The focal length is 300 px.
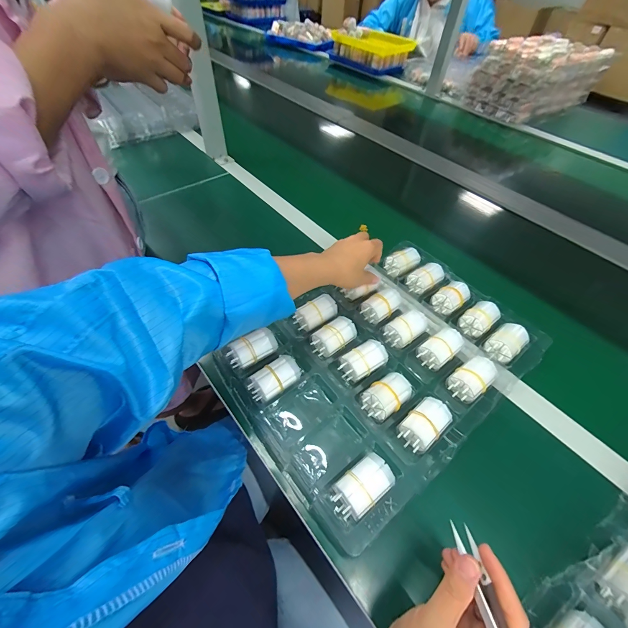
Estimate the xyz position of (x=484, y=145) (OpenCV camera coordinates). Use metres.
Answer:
(0.588, -0.581, 1.045)

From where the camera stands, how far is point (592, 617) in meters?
0.25

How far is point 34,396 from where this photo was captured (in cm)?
15.3

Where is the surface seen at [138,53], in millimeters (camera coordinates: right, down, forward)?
(-179, -265, 309)

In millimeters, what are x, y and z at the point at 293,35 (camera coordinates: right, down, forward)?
(-88, -1204, 1311)

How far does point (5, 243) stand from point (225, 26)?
1.94m

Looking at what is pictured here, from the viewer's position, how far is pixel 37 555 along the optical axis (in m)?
0.14

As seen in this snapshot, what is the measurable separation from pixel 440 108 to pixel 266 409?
1.23m

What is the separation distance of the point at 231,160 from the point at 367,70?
85.7 centimetres

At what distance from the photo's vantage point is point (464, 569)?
22.6 cm

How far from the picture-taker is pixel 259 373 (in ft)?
1.21

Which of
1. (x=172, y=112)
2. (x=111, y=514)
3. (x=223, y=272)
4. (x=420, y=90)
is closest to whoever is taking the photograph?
(x=111, y=514)

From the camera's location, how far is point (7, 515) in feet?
0.44

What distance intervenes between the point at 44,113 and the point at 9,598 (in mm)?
314

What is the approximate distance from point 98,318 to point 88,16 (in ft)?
0.88

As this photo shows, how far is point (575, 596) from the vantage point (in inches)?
10.26

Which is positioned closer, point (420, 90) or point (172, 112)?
point (172, 112)

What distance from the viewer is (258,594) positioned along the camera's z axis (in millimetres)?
273

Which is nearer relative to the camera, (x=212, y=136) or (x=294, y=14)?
(x=212, y=136)

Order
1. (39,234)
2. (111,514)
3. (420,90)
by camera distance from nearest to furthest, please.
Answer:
(111,514) → (39,234) → (420,90)

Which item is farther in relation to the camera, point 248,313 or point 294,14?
point 294,14

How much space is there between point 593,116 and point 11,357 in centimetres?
182.1

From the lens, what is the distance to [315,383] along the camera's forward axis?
15.47 inches
